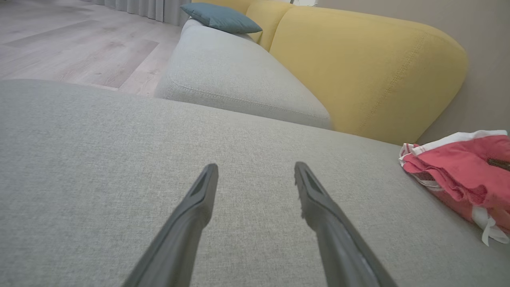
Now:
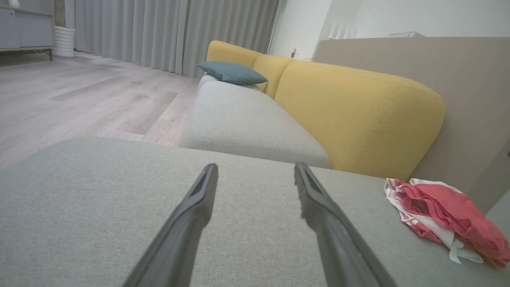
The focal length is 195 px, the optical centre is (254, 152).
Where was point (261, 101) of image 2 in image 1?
[254, 51]
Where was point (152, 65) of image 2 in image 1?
[128, 10]
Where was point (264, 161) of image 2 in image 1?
[260, 118]
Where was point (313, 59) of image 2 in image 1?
[316, 6]
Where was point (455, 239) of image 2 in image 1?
[489, 216]
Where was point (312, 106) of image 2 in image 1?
[314, 59]
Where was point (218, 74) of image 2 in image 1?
[204, 18]
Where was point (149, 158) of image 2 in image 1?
[99, 107]
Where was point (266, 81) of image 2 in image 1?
[260, 30]
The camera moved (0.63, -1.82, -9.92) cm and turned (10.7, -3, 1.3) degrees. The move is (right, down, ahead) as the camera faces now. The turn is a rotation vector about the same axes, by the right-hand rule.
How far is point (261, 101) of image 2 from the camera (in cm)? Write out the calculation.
Same point in image 1: (254, 51)
Lens distortion: small
Without the rotation = (254, 51) rotated by (-10.7, 3, -1.3) degrees = (262, 93)
Shift in y = 93 − 101 = -8 px, too small to triangulate
Depth ≈ 122.6 cm
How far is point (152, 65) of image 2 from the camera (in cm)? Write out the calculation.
Same point in image 1: (128, 10)
Lens distortion: too large to triangulate
Depth ≈ 331.0 cm
